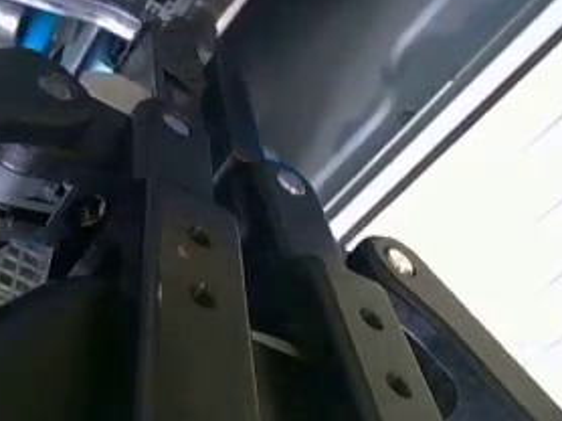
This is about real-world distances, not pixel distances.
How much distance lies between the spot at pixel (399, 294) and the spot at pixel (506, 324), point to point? about 38.6 cm
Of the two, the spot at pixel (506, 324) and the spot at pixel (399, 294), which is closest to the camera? the spot at pixel (399, 294)
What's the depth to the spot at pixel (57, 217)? about 10.7 cm
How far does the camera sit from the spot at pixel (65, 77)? about 11.0 cm
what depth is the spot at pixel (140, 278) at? about 8.2 cm
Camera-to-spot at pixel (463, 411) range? about 10.7 cm
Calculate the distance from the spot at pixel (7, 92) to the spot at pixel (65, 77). about 1.3 cm
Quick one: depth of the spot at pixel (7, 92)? about 9.9 cm
